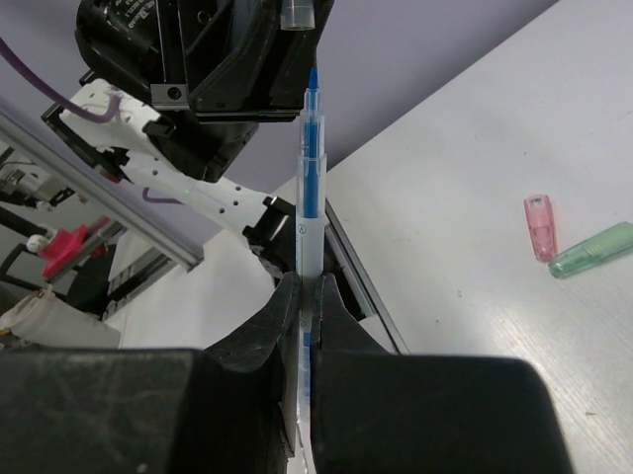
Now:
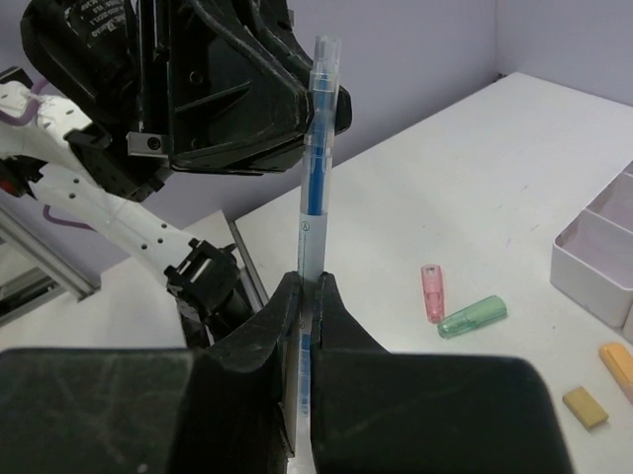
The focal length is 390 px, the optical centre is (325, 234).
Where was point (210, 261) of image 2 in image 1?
[287, 217]
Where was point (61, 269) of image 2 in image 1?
[168, 244]
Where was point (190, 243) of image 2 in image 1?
[264, 202]
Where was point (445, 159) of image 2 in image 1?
[548, 70]
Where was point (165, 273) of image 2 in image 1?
[244, 233]
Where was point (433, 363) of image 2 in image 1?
on the gripper
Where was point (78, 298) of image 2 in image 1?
[187, 269]
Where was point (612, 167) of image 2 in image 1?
out of view
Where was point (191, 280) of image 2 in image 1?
[270, 239]
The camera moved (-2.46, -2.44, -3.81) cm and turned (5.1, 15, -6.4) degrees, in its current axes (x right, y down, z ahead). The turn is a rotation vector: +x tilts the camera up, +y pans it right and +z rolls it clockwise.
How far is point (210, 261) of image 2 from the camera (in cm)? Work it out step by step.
Same point in image 1: (287, 217)
Lens distortion: small
Corrected for the turn = (287, 217) rotated by (-5.1, -15, 6.4) degrees = (179, 242)
Parallax in x = 179 − 210 = -31 px
Pixels from centre = 179 − 325 = -146 px
Depth = (focal length × move right − pixels from centre × move ahead) ÷ parallax = (390 × (-2.46) − (-146) × (-3.81)) ÷ (-31) = (-959.4 − 556.26) ÷ (-31) = -1515.66 ÷ (-31) = 48.9 cm
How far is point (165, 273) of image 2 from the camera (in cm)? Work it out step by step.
Same point in image 1: (244, 233)
Lens distortion: small
Corrected for the turn = (244, 233) rotated by (-5.1, -15, 6.4) degrees = (127, 253)
Parallax in x = 127 − 165 = -38 px
Pixels from centre = 127 − 325 = -198 px
Depth = (focal length × move right − pixels from centre × move ahead) ÷ parallax = (390 × (-2.46) − (-198) × (-3.81)) ÷ (-38) = (-959.4 − 754.38) ÷ (-38) = -1713.78 ÷ (-38) = 45.1 cm
